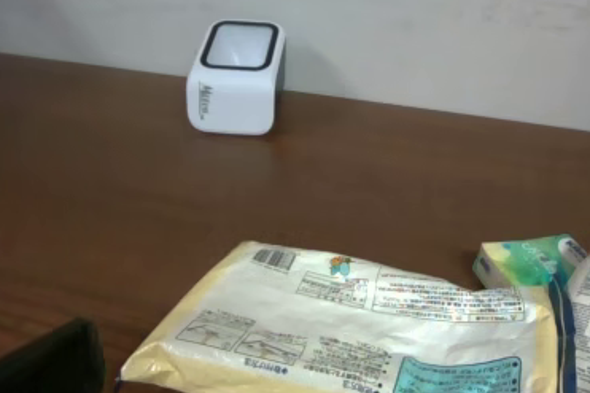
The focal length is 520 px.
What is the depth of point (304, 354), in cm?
26.5
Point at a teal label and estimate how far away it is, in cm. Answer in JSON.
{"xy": [455, 392], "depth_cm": 23.7}
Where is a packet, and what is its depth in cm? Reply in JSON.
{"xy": [380, 357], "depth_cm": 25.9}
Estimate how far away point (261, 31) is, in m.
0.579
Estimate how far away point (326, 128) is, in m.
0.574
